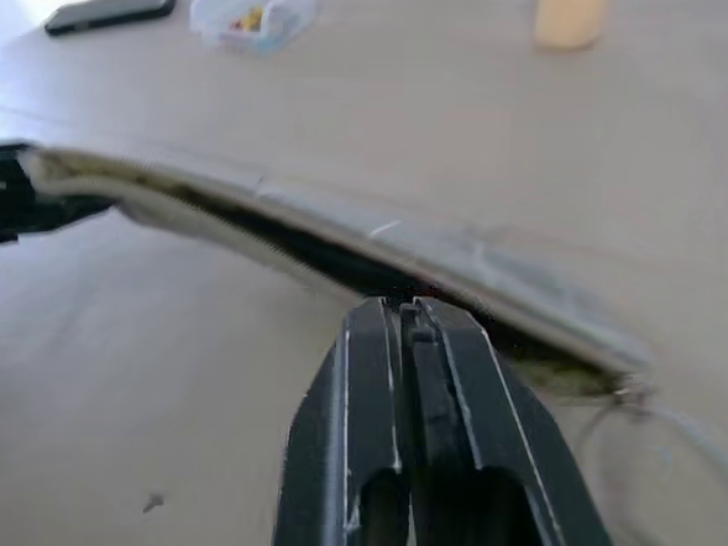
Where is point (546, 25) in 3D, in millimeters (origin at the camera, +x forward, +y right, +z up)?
(470, 176, 239)

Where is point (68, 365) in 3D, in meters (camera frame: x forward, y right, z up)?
(0.272, -0.168, -0.053)

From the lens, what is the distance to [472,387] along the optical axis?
65 millimetres

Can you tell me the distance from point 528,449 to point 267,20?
577 millimetres

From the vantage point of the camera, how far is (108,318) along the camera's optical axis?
0.291 metres

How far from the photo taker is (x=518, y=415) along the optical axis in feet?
0.206

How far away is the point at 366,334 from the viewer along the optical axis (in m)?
0.074

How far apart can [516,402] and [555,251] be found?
24.0 cm

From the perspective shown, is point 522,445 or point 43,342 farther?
point 43,342

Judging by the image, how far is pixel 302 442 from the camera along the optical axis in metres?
0.061

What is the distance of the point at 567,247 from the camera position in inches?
11.27

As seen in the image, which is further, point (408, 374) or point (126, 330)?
point (126, 330)

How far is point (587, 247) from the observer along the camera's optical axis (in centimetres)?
28.5

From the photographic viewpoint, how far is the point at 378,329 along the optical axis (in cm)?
7.6

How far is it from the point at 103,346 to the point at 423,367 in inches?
10.40

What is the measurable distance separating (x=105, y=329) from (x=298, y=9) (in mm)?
417
